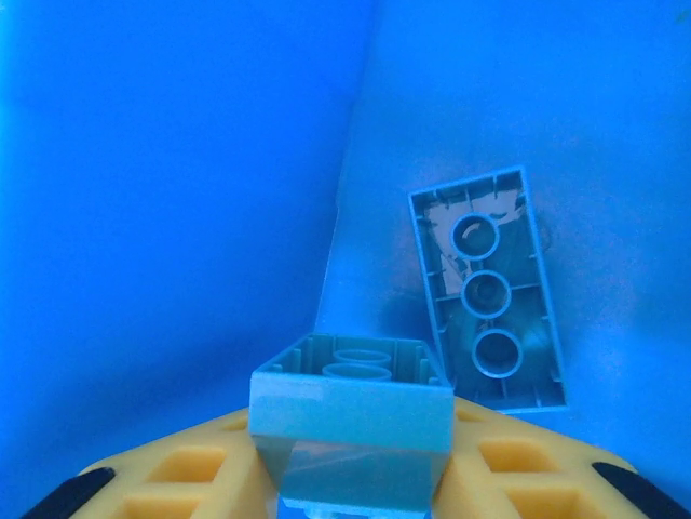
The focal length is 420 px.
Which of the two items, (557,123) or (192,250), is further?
(557,123)

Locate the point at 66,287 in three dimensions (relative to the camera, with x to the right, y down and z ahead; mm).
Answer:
(-42, 4, 63)

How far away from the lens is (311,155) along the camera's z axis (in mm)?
125

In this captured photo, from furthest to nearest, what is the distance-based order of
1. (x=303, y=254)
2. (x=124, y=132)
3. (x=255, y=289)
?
(x=303, y=254) → (x=255, y=289) → (x=124, y=132)

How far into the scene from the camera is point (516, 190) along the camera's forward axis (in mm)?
115

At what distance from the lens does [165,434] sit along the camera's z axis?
3.47 inches

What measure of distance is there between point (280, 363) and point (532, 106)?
107 mm

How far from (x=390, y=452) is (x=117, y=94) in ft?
0.227

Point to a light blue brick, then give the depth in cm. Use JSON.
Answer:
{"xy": [351, 411], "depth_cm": 6.4}

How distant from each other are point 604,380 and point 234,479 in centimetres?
11.0

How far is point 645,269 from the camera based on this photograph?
11.8cm

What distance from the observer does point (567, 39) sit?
0.124 meters

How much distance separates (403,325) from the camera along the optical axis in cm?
14.3

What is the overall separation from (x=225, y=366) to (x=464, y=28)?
12.4 cm

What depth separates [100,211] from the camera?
6.6 centimetres

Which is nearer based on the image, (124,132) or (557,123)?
(124,132)

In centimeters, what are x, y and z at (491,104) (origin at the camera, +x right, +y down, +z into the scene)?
(4.5, -4.9, 13.2)

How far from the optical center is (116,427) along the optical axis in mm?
76
